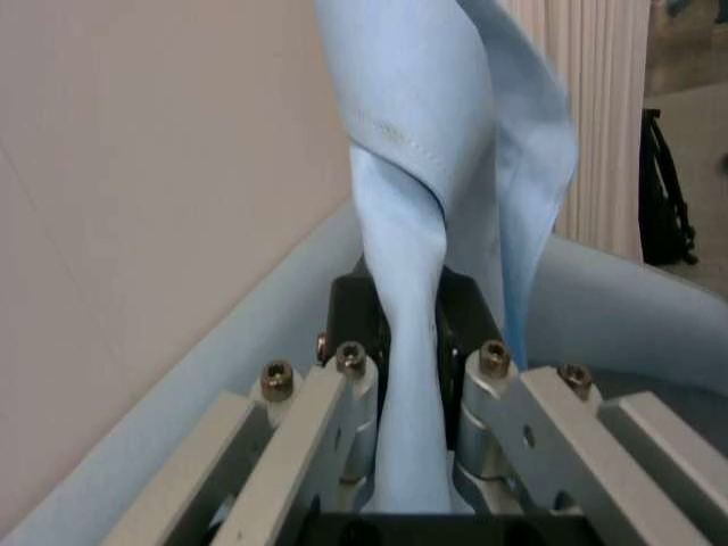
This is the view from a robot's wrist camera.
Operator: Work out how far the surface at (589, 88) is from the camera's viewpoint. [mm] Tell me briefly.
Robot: Around 1020 millimetres.
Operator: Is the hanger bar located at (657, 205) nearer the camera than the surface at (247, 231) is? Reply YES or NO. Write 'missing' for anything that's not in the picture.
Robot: missing
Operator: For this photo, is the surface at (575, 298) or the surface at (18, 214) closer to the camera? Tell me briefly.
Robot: the surface at (18, 214)
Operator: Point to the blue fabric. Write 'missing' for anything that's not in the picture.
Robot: (423, 215)
